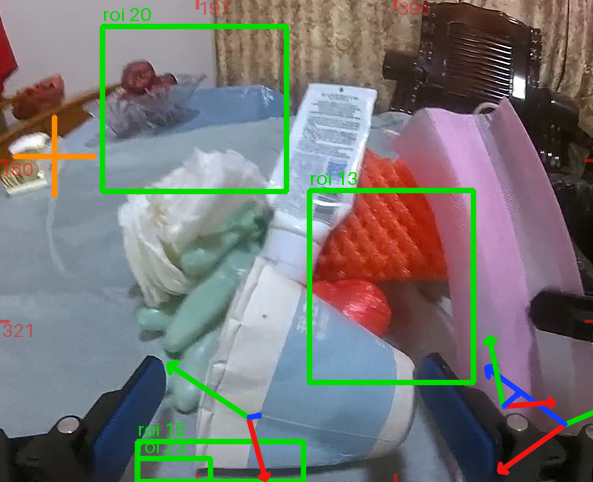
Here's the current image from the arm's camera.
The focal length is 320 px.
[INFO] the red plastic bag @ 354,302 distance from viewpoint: 5.8 inches
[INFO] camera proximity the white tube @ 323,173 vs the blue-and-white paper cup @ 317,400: the blue-and-white paper cup
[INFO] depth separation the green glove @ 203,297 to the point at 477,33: 43.5 inches
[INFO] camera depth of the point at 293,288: 4.3 inches
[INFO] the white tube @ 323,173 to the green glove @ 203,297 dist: 3.5 inches
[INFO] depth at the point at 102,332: 6.9 inches
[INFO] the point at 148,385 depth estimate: 3.5 inches
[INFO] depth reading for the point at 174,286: 6.0 inches
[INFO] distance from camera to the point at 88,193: 13.5 inches
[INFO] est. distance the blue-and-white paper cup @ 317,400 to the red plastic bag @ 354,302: 2.4 inches
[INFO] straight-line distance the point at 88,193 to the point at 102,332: 9.9 inches
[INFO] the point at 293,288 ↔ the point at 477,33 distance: 75.3 inches
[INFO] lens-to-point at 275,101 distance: 36.8 inches
